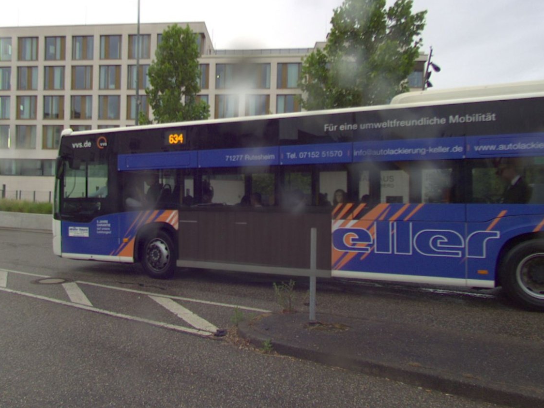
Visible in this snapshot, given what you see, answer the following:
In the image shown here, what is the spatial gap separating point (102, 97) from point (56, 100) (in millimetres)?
5658

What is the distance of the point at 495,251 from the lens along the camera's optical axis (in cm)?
706

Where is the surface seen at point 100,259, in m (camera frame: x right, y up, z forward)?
(-3.30, -1.06, 8.96)

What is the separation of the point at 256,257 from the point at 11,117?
5259 centimetres

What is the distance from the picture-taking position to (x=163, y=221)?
8521 mm

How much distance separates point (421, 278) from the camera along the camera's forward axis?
7.31 m

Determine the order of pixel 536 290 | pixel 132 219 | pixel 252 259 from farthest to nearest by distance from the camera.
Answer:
pixel 132 219 → pixel 252 259 → pixel 536 290

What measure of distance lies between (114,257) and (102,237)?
46 centimetres

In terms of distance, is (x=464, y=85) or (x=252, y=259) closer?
(x=464, y=85)

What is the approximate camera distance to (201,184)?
8.92m

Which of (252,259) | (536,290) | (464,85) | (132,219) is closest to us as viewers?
(536,290)

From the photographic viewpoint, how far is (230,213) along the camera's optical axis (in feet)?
26.8

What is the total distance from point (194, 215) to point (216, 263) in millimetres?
900

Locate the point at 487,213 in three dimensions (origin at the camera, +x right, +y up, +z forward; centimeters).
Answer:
(285, -11, 708)

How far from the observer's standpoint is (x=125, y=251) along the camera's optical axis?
28.7 feet

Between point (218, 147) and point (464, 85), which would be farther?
point (218, 147)

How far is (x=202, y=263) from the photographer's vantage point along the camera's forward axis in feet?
27.3

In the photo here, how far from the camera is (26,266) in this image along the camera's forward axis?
10060 millimetres

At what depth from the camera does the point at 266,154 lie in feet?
26.1

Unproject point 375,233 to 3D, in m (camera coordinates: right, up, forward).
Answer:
(1.49, -0.42, 7.51)

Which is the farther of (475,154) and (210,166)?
(210,166)

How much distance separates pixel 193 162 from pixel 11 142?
51083 mm

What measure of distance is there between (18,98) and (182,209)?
5173 centimetres
